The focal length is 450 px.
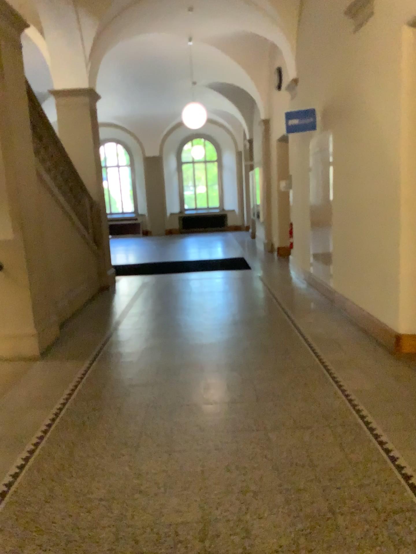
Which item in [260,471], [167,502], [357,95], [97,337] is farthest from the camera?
[97,337]

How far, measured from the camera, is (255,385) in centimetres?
352

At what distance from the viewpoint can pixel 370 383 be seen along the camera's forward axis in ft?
11.3

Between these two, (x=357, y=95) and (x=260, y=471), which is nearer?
(x=260, y=471)

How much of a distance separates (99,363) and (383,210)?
2.90m

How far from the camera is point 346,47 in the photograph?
16.0 ft

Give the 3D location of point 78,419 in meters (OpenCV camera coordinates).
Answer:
(-0.88, 1.02, 3.11)

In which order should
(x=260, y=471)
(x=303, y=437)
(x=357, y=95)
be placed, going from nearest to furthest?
(x=260, y=471) < (x=303, y=437) < (x=357, y=95)

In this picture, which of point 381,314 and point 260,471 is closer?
point 260,471

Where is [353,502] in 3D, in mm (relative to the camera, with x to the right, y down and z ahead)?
(695, 1101, 2162)

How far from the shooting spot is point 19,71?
14.4 ft

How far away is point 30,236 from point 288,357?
274 cm

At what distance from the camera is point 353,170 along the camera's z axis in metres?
4.73

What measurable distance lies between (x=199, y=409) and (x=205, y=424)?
219 millimetres

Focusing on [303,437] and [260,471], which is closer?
[260,471]

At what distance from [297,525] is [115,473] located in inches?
39.9

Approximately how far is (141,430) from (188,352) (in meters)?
1.44

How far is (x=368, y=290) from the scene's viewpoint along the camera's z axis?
4.46m

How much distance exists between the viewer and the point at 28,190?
4.40m

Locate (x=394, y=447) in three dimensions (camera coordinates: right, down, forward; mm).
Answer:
(1070, 1013, 2598)

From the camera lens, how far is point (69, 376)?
12.8ft

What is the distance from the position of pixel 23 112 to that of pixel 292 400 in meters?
3.58

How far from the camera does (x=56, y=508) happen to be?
2.23m
